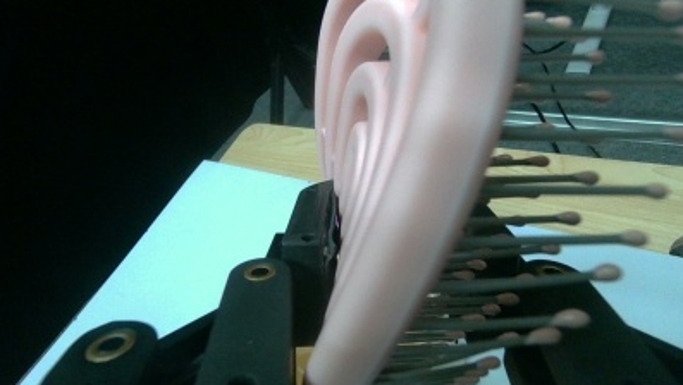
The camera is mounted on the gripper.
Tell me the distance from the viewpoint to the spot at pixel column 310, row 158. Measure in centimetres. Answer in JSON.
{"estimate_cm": 48.2}

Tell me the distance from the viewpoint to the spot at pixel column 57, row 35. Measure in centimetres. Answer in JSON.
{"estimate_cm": 80.0}

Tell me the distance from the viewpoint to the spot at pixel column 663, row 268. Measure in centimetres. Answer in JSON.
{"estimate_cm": 24.7}

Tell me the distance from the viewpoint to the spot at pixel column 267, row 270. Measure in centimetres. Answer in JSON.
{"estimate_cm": 7.5}

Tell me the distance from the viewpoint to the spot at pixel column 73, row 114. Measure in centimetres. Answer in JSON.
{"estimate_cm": 85.2}

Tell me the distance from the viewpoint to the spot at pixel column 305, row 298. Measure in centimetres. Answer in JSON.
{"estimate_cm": 7.8}

